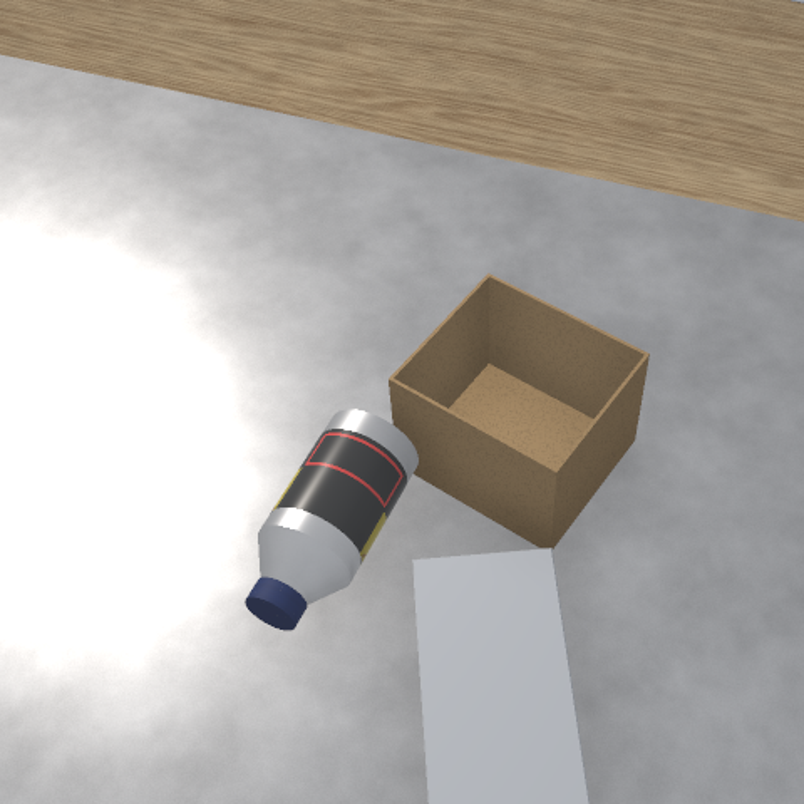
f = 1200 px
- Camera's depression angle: 52 degrees
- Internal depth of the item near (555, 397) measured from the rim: 81 millimetres
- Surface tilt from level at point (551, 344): 90 degrees
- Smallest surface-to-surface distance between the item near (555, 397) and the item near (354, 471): 5 millimetres
